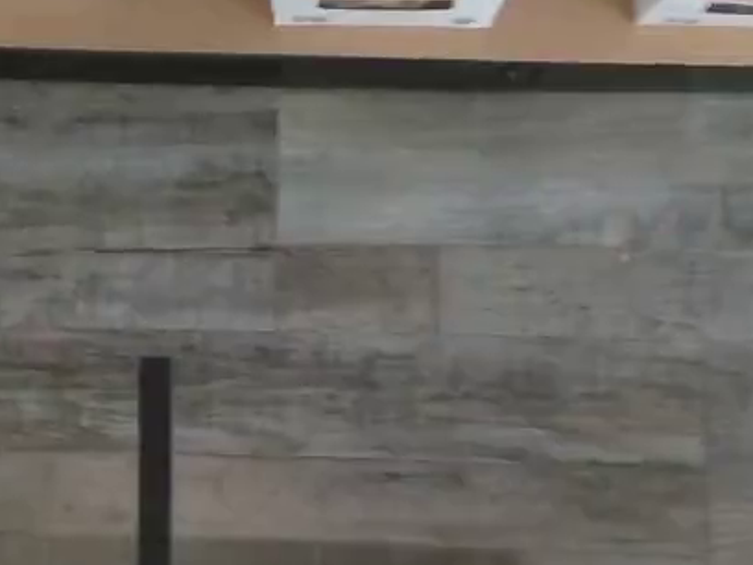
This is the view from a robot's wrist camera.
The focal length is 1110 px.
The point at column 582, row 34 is 0.0 in above the shelf.
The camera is 23.4 in above the shelf.
